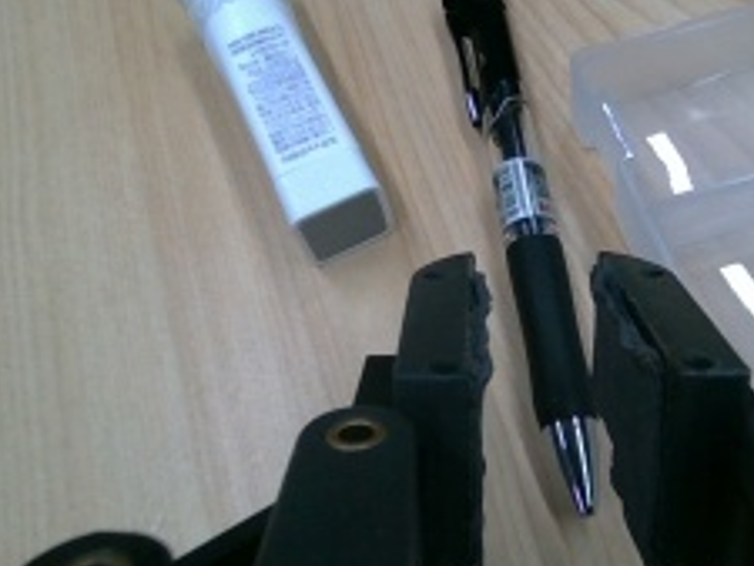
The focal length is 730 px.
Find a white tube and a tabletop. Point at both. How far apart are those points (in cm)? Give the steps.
White tube: pixel (276, 95), depth ≈ 15.7 cm
Tabletop: pixel (18, 363), depth ≈ 15.5 cm
Offset across the image ≈ 8.0 cm
Depth offset = 15.7 − 15.5 = 0.2 cm
Total distance = √(offset across the image² + depth offset²) = √(8.0² + 0.2²) = 8.0 cm
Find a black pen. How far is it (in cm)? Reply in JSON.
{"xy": [527, 236], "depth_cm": 14.1}
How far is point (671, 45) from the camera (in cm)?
17.6
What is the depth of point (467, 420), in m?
0.074
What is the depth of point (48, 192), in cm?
17.7
